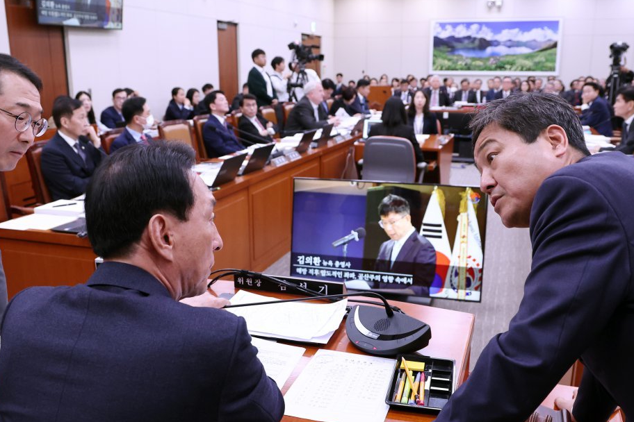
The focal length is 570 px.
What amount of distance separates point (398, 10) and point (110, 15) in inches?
413

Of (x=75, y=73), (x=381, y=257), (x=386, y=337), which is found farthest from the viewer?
(x=75, y=73)

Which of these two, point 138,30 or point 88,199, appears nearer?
point 88,199

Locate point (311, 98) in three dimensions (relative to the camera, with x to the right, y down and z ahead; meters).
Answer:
(-0.07, -1.38, 6.96)

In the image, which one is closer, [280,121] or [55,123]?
[55,123]

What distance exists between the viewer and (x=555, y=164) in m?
1.08

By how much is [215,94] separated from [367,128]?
1800 millimetres

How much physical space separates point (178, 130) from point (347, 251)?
326 cm

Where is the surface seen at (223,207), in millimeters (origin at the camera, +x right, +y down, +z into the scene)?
(-548, -22, 3299)

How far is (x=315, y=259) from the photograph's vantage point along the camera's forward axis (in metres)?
2.17

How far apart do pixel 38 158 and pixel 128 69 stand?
447cm

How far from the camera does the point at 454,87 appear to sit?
1464cm

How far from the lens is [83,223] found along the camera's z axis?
2569 mm

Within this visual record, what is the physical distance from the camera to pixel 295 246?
7.20 ft

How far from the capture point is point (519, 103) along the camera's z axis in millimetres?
1120

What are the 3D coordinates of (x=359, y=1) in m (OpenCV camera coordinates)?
(1.18, -5.83, 15.90)

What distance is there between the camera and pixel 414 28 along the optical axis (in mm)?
15752

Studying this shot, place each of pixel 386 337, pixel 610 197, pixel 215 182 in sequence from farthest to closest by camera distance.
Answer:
pixel 215 182 → pixel 386 337 → pixel 610 197

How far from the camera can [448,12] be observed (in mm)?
15465

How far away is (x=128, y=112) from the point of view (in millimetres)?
4316

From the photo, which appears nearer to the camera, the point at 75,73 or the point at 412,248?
the point at 412,248

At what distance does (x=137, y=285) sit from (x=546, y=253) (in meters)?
0.67

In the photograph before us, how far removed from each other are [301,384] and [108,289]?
461 mm
